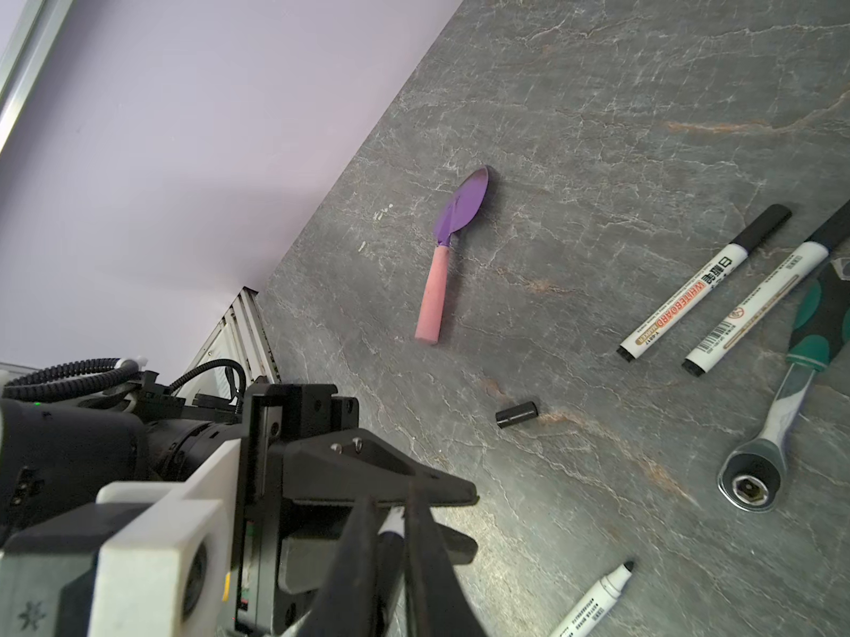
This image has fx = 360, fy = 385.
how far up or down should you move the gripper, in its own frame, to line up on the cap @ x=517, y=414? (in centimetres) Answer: down 12.3cm
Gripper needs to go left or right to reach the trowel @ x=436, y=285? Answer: right
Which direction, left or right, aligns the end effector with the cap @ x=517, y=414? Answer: right
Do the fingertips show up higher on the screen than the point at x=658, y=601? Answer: yes
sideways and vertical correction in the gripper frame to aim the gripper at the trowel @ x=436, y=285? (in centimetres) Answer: right 5.2cm / down 6.2cm
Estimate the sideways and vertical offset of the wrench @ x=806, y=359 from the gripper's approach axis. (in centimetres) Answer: right 24.7cm / down 3.1cm
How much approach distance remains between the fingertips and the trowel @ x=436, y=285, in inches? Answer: 11.6in
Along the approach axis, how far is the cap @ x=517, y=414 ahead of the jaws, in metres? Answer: 0.174m
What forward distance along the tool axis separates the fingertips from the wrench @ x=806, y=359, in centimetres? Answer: 11.6cm
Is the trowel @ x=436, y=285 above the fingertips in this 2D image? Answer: yes
